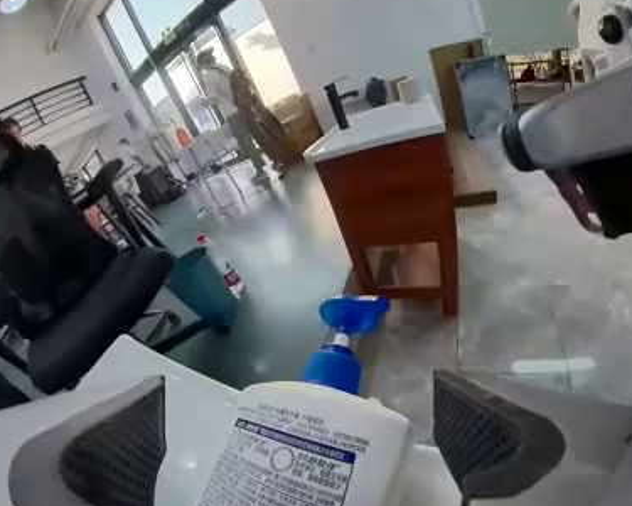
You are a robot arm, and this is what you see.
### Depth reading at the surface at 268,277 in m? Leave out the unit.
1.27

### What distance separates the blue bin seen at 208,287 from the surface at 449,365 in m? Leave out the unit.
0.99

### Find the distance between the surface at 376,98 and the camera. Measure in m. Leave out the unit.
3.03

